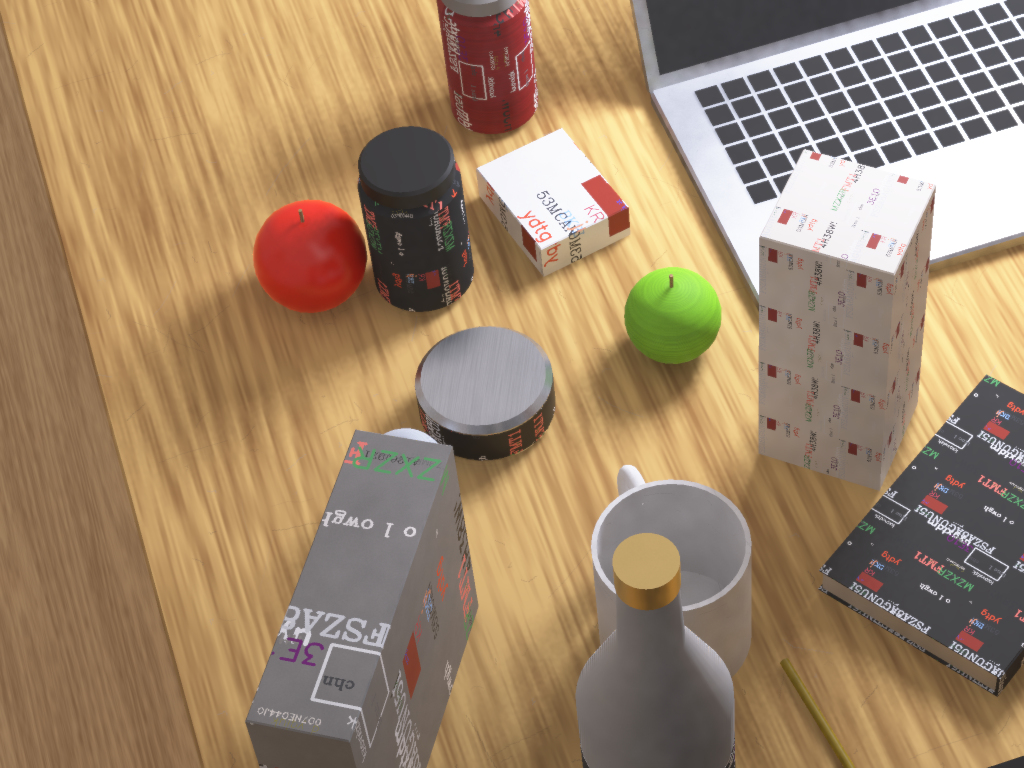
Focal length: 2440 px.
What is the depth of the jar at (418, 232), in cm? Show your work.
Physical size: about 12.2 cm
Endpoints: (399, 127), (433, 309)
Size in pixels = sqrt((433 - 399)^2 + (309 - 127)^2) = 185 px
Distance from the camera = focal length * physical size / size in pixels = 2440 * 12.2 / 185 = 160.9 cm
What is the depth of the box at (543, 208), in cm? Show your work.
Physical size: about 7.1 cm
Endpoints: (511, 234), (595, 168)
Size in pixels = sqrt((595 - 511)^2 + (234 - 168)^2) = 107 px
Distance from the camera = focal length * physical size / size in pixels = 2440 * 7.1 / 107 = 161.9 cm
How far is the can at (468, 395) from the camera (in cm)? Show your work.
Physical size: about 8.3 cm
Endpoints: (418, 404), (553, 382)
Size in pixels = sqrt((553 - 418)^2 + (404 - 382)^2) = 137 px
Distance from the camera = focal length * physical size / size in pixels = 2440 * 8.3 / 137 = 147.8 cm
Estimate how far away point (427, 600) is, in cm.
130.5
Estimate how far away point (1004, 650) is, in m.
1.360
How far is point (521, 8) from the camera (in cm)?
158.7
